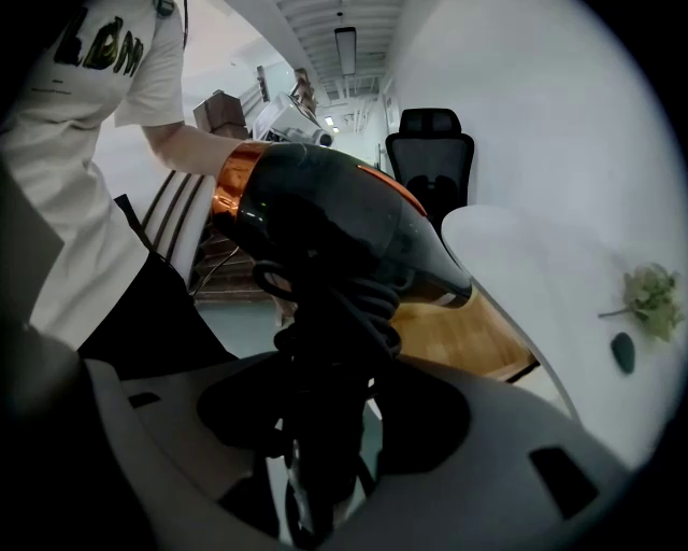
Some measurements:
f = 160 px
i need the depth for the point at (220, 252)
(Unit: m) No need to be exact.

1.50 metres

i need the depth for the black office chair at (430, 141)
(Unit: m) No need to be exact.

0.74 metres

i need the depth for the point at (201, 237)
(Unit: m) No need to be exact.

1.51 metres

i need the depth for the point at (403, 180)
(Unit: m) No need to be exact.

0.91 metres

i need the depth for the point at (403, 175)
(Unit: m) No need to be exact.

0.90 metres

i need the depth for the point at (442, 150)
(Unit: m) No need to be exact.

0.74 metres

